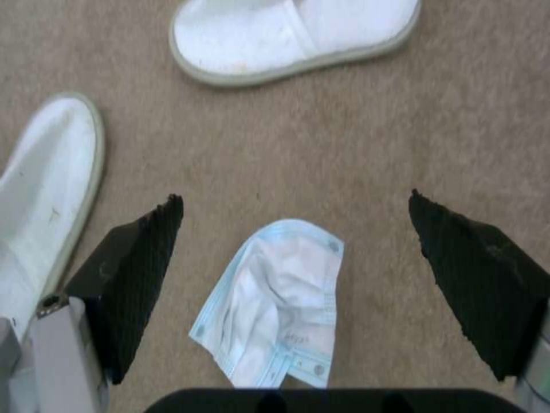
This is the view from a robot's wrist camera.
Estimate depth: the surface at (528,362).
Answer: 73mm
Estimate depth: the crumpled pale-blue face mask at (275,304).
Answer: 228mm
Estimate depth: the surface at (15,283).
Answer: 264mm
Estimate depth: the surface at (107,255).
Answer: 82mm
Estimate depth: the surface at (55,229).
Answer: 276mm
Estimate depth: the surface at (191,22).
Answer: 309mm
